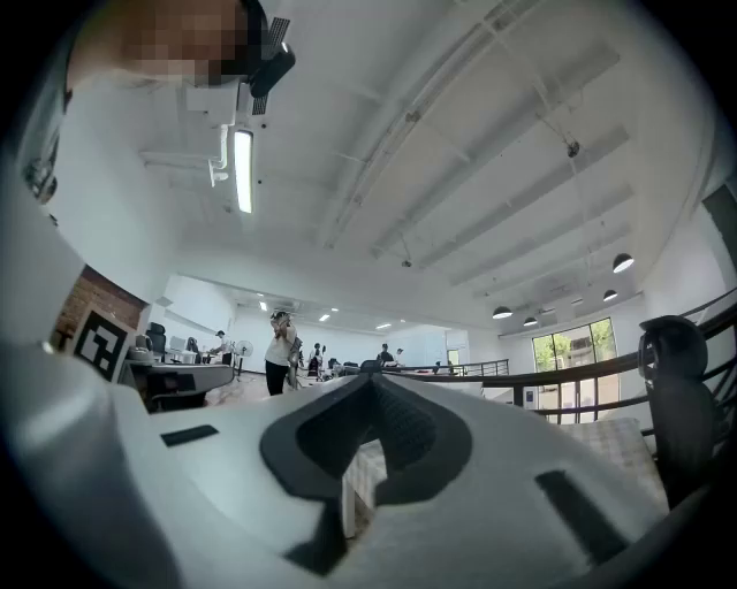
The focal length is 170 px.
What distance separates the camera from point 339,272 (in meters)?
3.888

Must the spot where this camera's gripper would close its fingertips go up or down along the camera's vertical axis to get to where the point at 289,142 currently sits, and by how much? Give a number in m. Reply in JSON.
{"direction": "up", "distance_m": 1.998}

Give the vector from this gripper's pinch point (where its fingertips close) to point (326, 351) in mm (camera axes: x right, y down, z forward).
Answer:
(-1553, 2183, 5945)

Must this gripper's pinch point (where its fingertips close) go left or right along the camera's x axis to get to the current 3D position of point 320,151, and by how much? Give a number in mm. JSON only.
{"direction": "left", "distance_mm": 640}

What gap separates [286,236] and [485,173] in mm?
3987

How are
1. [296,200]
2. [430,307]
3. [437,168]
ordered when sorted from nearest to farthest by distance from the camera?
[437,168], [296,200], [430,307]

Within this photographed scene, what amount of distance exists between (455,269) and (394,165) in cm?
369.6

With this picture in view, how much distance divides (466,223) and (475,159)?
5.053 ft

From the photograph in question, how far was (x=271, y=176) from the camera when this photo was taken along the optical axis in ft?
7.158

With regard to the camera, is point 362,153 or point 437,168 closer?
point 362,153

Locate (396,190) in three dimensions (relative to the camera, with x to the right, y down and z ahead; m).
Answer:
(0.456, -1.659, 2.622)

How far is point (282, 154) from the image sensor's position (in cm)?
189.2

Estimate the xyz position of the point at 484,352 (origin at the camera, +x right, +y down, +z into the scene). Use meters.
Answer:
(4.184, 2.265, 5.444)

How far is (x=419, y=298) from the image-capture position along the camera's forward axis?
4.729m

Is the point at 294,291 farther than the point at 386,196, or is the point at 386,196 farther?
the point at 294,291

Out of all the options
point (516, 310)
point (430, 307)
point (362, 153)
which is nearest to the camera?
point (362, 153)

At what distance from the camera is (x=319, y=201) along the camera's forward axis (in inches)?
107.41

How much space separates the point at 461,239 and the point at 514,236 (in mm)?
1343

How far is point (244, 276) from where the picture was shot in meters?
2.960

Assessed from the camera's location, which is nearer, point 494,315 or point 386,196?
point 386,196

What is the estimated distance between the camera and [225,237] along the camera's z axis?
2927 millimetres

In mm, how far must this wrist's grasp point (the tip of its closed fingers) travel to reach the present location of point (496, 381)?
1311

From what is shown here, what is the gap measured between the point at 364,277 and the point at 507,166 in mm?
3575

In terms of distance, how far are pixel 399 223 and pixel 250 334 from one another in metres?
6.778

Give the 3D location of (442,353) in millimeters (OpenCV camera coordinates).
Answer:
(2588, 2231, 5636)

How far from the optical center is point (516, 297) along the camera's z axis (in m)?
5.443

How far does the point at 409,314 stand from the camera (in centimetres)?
443.2
